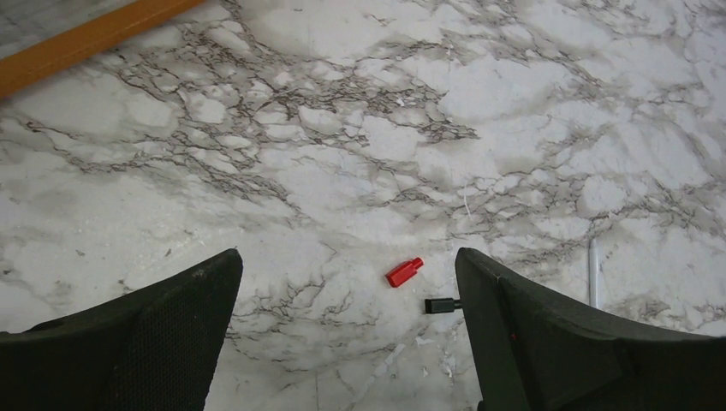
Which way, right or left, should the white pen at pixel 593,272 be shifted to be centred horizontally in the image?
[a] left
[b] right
[a]
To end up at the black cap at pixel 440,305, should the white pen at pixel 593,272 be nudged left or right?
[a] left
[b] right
[a]
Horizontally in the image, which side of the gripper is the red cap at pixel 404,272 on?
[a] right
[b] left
[a]
